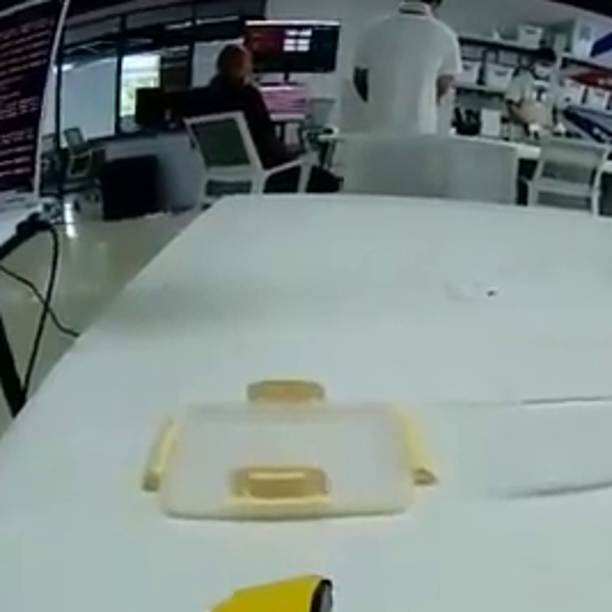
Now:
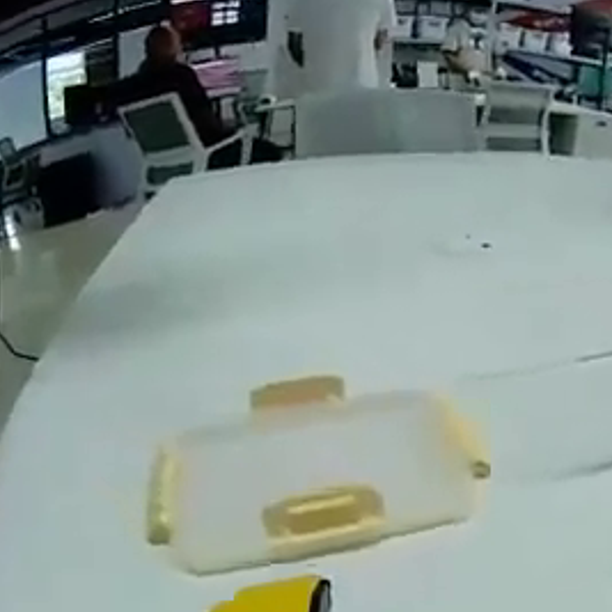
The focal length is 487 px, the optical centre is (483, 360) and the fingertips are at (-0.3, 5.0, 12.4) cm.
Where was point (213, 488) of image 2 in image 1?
[201, 454]
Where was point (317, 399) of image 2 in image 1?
[302, 400]
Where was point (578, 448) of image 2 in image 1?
[529, 474]
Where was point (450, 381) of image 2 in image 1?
[428, 404]
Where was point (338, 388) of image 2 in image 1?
[319, 393]
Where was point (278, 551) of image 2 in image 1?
[242, 509]
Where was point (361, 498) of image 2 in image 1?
[311, 477]
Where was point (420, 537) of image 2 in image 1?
[361, 521]
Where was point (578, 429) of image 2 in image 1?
[530, 459]
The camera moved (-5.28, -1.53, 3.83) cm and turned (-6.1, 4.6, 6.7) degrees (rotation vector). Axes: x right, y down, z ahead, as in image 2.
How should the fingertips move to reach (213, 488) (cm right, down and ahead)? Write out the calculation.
Same point in image 1: (201, 454)
Lens distortion: too large to triangulate
Depth by eye ~ 24.9 cm
Right of the camera ~ -16.0 cm
Down from the camera ~ 7.6 cm
From the fingertips = (right, down, depth) - fingertips = (-16.0, 7.6, 24.9) - (-0.3, 5.0, 12.4) = (-15.7, 2.6, 12.5) cm
Is that point where the fingertips would close? no
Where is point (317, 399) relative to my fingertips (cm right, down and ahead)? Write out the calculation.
Same point in image 1: (302, 400)
Lens distortion: small
With the camera's turn undone = (302, 400) rotated by (6.1, -4.6, -6.7) degrees = (260, 372)
Parallax in x = 260 - 317 = -57 px
Pixels from centre = 260 - 483 = -223 px
Depth = (focal length * move right - pixels from centre * move ahead) / parallax = (487 * (-5.28) - (-223) * 3.83) / (-57) = (-2571.36 - (-854.09)) / (-57) = -1717.27 / (-57) = 30.1 cm
Right of the camera ~ -10.8 cm
Down from the camera ~ 2.5 cm
From the fingertips = (right, down, depth) - fingertips = (-10.8, 2.5, 30.1) - (-0.3, 5.0, 12.4) = (-10.5, -2.5, 17.7) cm
Is that point where the fingertips would close? no
